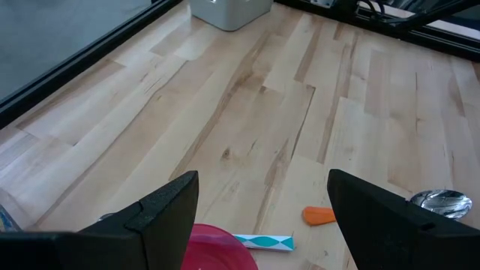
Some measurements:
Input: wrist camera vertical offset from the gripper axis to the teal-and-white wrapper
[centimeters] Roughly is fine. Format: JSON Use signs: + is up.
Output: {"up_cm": -13}
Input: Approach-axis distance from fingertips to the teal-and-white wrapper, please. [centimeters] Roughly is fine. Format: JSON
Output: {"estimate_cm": 10}
